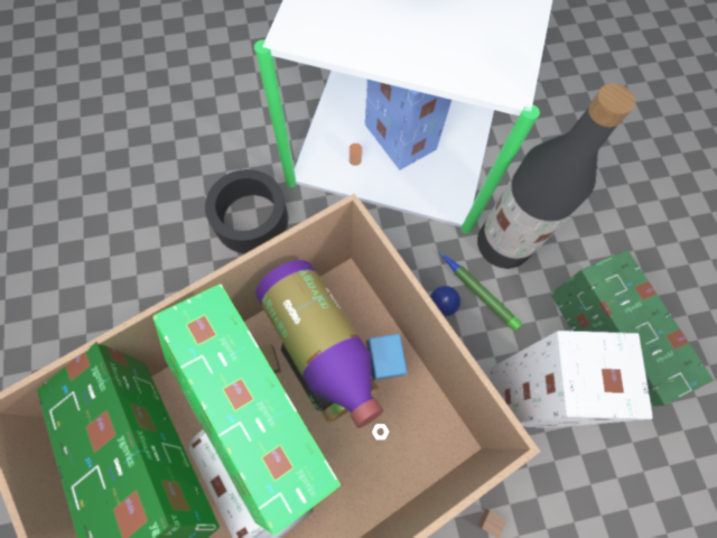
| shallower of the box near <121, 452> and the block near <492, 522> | box |
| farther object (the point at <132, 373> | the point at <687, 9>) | point at <687, 9> |
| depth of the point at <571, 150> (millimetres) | 451 |
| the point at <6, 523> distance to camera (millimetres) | 552 |
